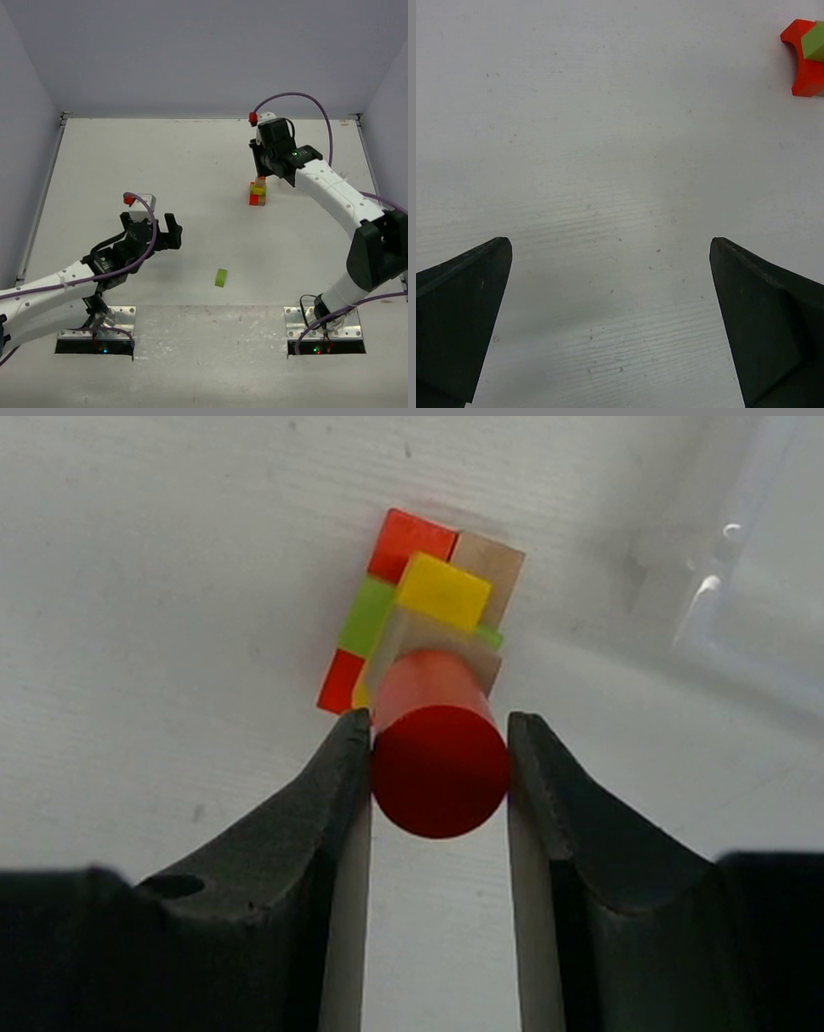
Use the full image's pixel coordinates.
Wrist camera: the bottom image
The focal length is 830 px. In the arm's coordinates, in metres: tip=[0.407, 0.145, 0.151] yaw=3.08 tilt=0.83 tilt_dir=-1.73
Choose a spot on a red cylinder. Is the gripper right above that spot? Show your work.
Red cylinder: pixel (438, 769)
Going straight down, the gripper lands at: (447, 712)
Error right in the image ≈ -0.004 m
Error up in the image ≈ -0.007 m
Image right, in the arm's axes = (cos(yaw), sin(yaw)) = (cos(3.08), sin(3.08)) = (-0.998, 0.062)
Image up, in the arm's axes = (-sin(yaw), cos(yaw)) = (-0.062, -0.998)
Move = error right × image right + error up × image up = -0.004 × (-0.998, 0.062) + (-0.007) × (-0.062, -0.998) = (0.004, 0.007) m
Target = tip + move = (0.407, 0.145) + (0.004, 0.007) = (0.411, 0.152) m
Length of the move = √(0.004² + 0.007²) = 0.008 m
Lined up (within 0.02 m)? 0.008 < 0.02, so yes
